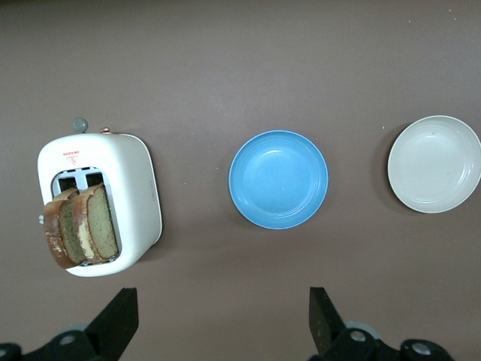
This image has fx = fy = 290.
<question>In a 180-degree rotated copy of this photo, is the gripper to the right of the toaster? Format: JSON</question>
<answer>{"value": "no"}</answer>
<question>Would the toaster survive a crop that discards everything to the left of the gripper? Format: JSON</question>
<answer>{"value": "no"}</answer>
